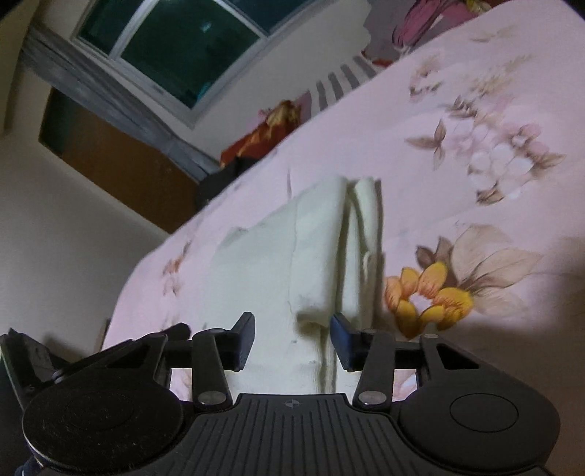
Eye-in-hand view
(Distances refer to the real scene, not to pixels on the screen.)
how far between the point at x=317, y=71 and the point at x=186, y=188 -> roughly 57.7 inches
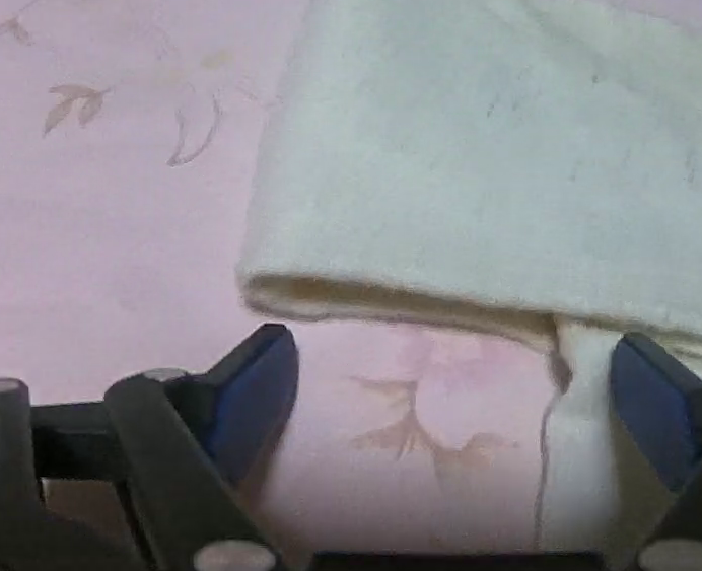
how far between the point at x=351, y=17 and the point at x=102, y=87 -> roughly 3.1 inches
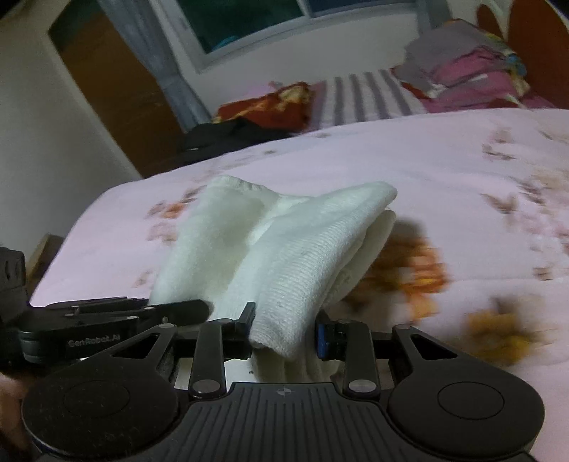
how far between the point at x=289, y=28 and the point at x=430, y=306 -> roughly 72.9 inches
